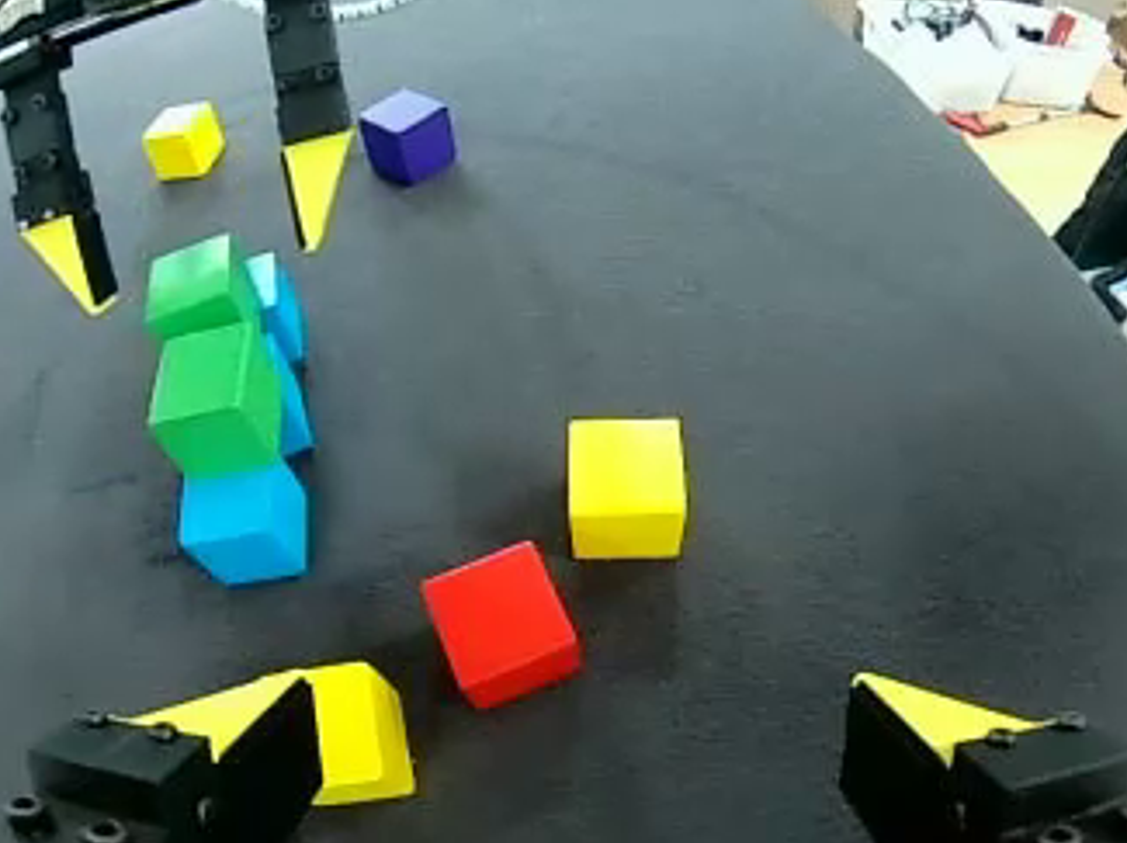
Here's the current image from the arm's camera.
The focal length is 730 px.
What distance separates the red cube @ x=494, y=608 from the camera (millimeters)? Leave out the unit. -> 173
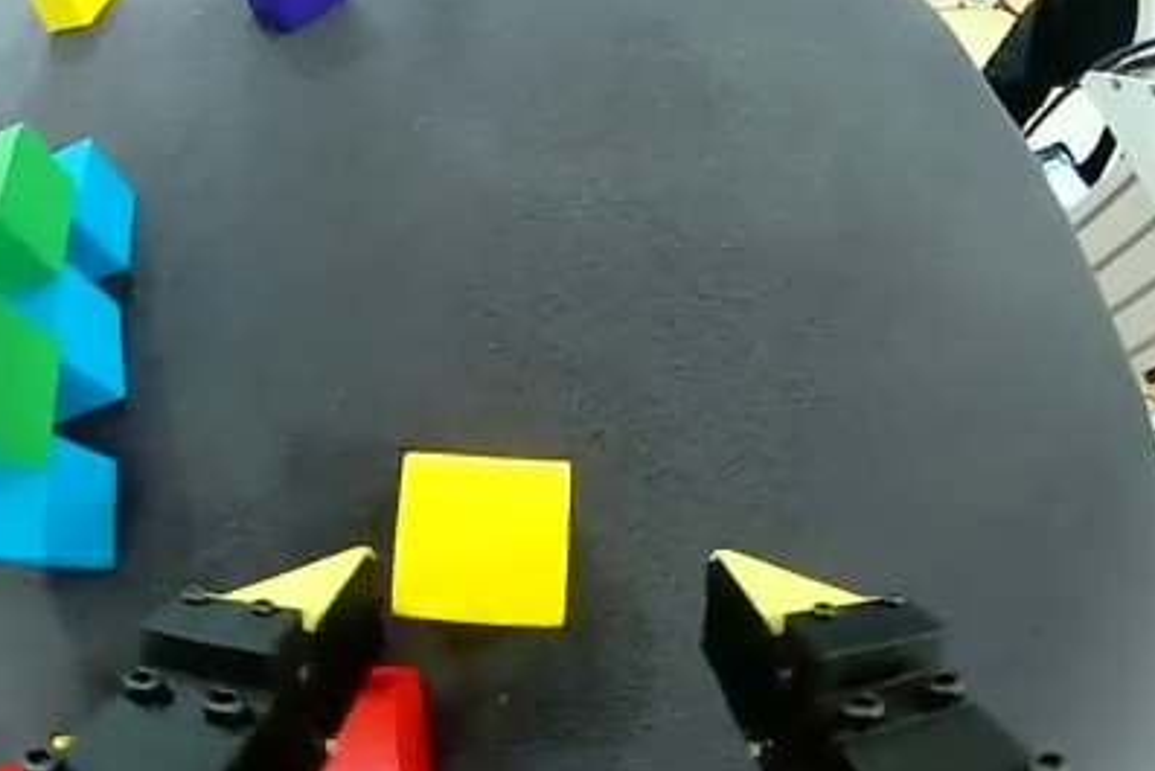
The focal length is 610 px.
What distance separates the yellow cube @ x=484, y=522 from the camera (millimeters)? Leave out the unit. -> 107
